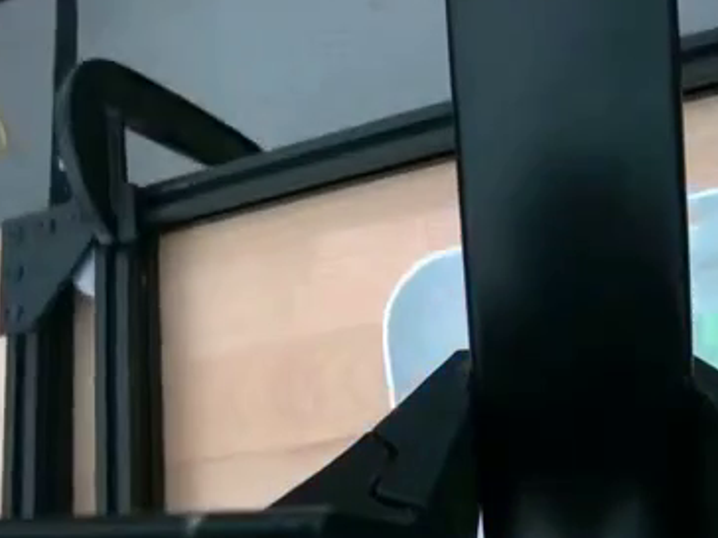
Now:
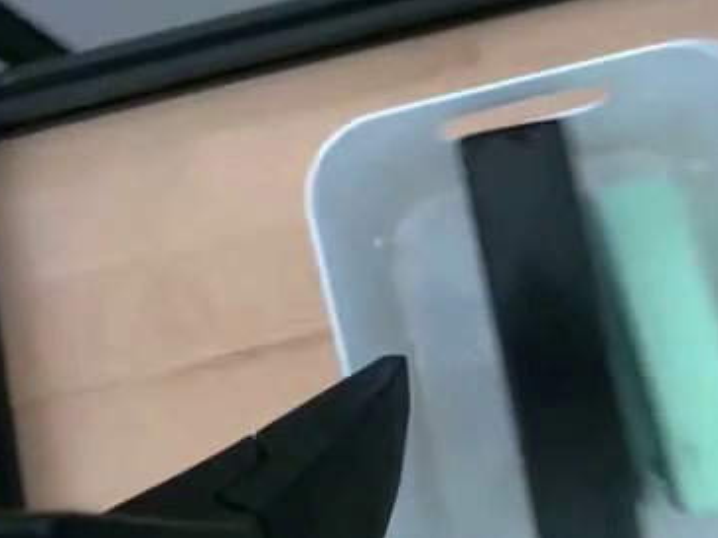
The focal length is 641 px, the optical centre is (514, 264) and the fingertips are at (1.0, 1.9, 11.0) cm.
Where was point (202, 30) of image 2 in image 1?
[359, 133]
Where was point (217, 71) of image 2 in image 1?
[357, 173]
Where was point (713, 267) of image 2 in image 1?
out of view
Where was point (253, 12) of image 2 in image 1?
[402, 116]
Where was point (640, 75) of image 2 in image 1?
out of view
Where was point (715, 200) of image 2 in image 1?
out of view
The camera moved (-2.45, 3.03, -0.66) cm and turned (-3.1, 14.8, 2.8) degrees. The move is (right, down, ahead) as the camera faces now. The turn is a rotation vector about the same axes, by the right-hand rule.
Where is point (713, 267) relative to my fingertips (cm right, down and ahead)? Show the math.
Same point in image 1: out of view, so can't triangulate
Depth ≈ 21.3 cm
Right of the camera = (x - centre x) * depth / focal length = (713 - 514) * 21.3 / 641 = 6.6 cm
Down from the camera = (y - centre y) * depth / focal length = (267 - 264) * 21.3 / 641 = 0.1 cm
Offset = (right, down, depth) - fingertips = (6.6, 0.1, 21.3) - (1.0, 1.9, 11.0) = (5.6, -1.8, 10.3) cm
Between the fingers? no
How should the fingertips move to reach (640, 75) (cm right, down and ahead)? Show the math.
Same point in image 1: out of view, so can't triangulate
Depth ≈ 19.8 cm
Right of the camera = (x - centre x) * depth / focal length = (640 - 514) * 19.8 / 641 = 3.9 cm
Down from the camera = (y - centre y) * depth / focal length = (75 - 264) * 19.8 / 641 = -5.8 cm
Offset = (right, down, depth) - fingertips = (3.9, -5.8, 19.8) - (1.0, 1.9, 11.0) = (2.9, -7.7, 8.8) cm
Between the fingers? no
